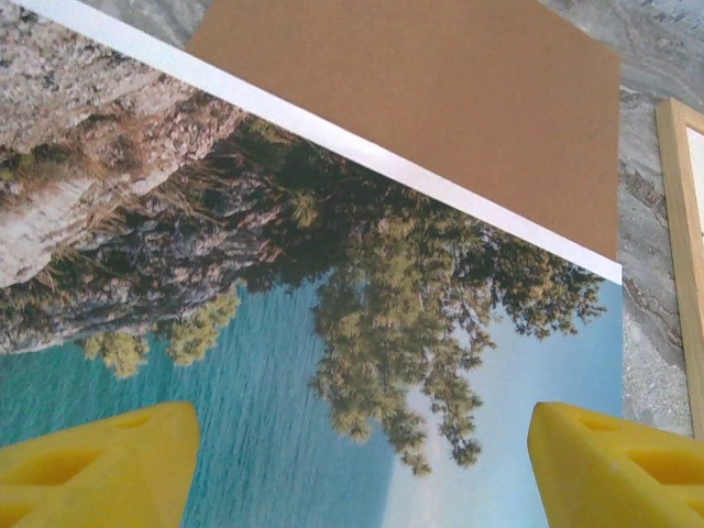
To be level with the backing board at (440, 99), the gripper must still advance 0.233 metres.
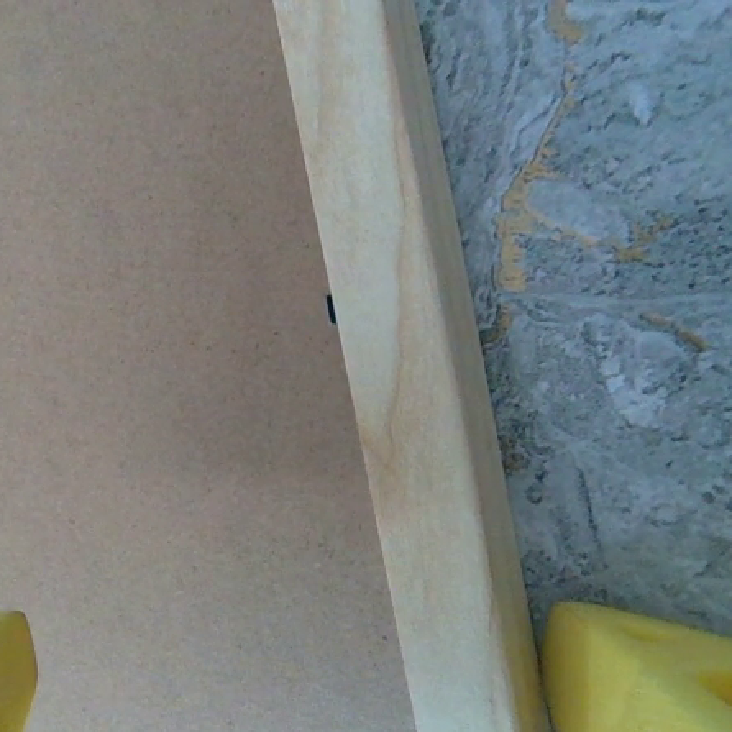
To be level with the board at (50, 360), the gripper must still advance 0.066 metres.
